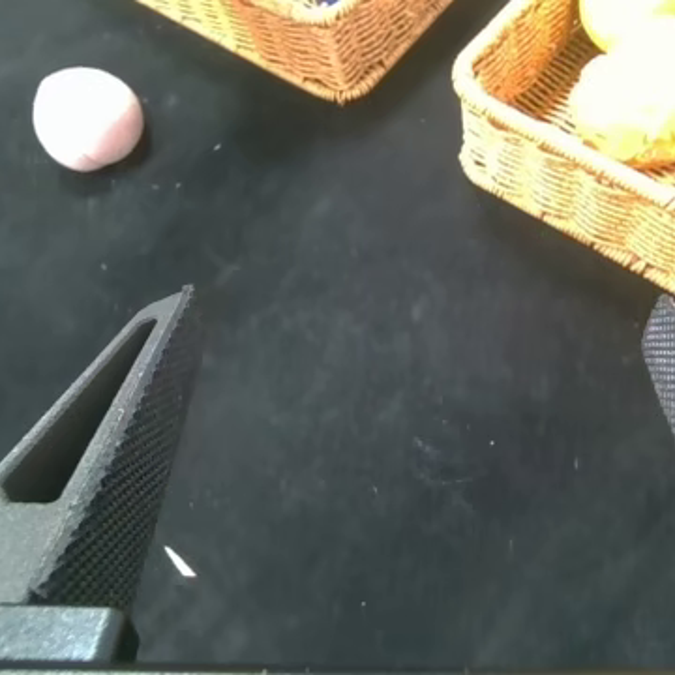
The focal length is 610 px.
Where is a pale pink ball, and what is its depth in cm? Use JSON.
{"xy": [89, 120], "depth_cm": 39.0}
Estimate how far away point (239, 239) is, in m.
0.376
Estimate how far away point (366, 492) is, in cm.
30.2
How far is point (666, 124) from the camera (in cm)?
30.8
